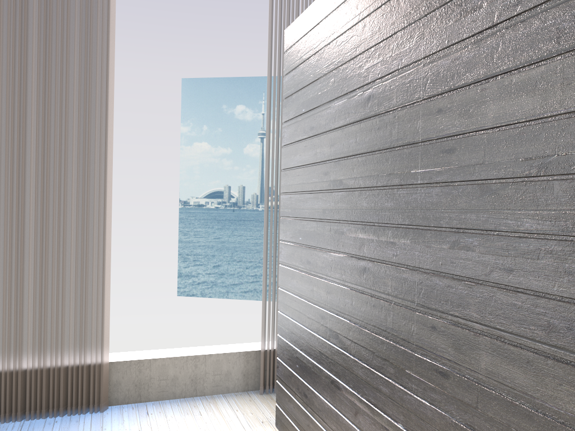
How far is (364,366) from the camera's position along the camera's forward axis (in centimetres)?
180

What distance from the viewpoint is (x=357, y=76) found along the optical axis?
1.88 meters

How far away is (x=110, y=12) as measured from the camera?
2806 mm

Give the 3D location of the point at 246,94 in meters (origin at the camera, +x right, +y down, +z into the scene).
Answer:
(-2.71, -7.99, 32.74)

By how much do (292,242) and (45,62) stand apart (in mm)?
1660

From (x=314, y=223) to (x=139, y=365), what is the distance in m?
1.51

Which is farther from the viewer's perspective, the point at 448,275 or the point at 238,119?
the point at 238,119

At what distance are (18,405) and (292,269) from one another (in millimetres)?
1669

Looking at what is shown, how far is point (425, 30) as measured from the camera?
1483 millimetres

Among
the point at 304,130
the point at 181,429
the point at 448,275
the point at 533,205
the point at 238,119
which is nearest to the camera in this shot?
the point at 533,205

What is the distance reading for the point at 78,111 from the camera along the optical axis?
2.76 m

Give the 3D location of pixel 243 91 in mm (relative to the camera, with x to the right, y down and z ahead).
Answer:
(-2862, -8179, 32748)

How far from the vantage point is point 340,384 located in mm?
1977

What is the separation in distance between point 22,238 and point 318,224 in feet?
5.33

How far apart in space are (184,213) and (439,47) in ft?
108

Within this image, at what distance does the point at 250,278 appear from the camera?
32806 millimetres

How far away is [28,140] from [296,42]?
1528 mm

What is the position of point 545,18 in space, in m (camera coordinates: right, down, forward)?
(0.56, -0.43, 1.08)

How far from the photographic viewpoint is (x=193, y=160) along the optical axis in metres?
33.4

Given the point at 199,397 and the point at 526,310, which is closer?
the point at 526,310

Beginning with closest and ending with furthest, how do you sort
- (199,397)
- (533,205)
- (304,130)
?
(533,205) → (304,130) → (199,397)

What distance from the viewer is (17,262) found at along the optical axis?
2.67m

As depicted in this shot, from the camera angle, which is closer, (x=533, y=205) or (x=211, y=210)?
(x=533, y=205)
